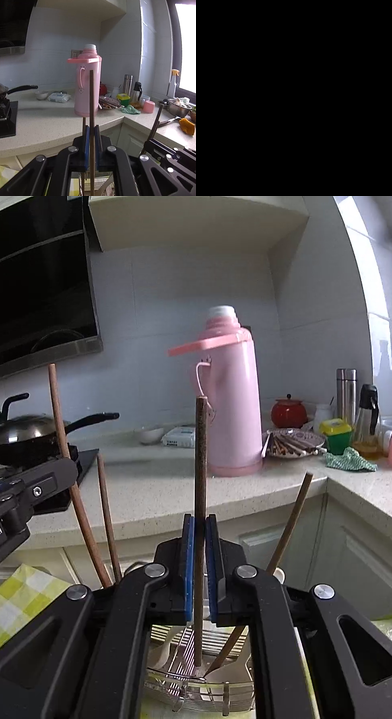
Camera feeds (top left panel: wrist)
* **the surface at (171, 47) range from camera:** 746 mm
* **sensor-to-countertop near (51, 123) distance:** 436 mm
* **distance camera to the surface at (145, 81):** 832 mm
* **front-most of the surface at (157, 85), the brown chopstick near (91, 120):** the brown chopstick near (91, 120)
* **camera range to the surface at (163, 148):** 115 mm
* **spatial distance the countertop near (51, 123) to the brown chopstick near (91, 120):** 385 mm
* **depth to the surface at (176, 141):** 349 mm
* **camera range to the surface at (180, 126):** 478 mm
